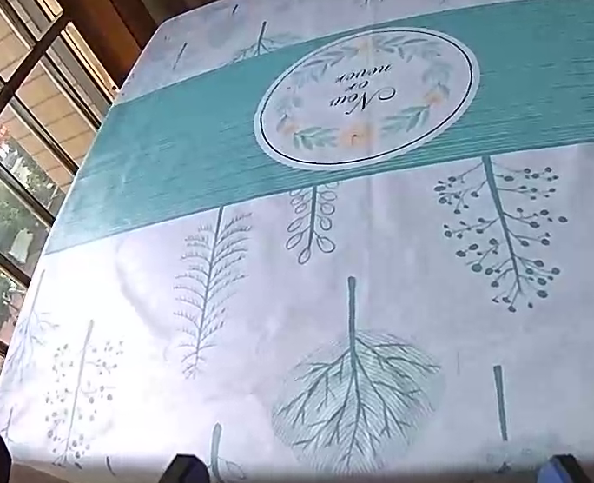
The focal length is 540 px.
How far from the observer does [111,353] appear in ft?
1.272

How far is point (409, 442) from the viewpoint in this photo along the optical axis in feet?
0.853

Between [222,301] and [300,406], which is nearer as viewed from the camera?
[300,406]

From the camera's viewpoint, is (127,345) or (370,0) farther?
(370,0)

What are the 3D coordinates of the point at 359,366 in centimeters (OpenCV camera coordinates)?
(3.6, 7.2, 30.0)

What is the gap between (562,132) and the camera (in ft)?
1.142

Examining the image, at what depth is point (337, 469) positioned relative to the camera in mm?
267

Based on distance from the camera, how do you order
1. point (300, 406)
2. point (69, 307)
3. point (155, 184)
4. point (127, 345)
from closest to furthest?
point (300, 406) < point (127, 345) < point (69, 307) < point (155, 184)

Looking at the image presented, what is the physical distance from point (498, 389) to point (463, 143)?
0.192m

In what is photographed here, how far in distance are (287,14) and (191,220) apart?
326 mm

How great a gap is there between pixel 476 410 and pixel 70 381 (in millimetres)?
308

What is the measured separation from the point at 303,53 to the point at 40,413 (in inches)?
16.81

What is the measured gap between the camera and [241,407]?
0.314 metres

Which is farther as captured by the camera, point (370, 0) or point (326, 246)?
point (370, 0)

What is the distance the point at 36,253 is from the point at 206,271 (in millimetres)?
551

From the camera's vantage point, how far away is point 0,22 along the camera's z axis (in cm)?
76.1

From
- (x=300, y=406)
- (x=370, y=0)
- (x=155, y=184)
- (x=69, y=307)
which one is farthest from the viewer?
(x=370, y=0)

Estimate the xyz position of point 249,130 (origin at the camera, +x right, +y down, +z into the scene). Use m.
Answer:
(-0.045, -0.103, 0.487)

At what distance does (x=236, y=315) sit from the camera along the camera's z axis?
359 mm

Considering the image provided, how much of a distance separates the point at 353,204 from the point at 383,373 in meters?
0.134

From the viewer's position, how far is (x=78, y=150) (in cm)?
93.2

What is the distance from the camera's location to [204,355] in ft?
1.147

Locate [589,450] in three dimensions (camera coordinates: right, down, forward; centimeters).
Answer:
(14.4, 10.1, 21.9)
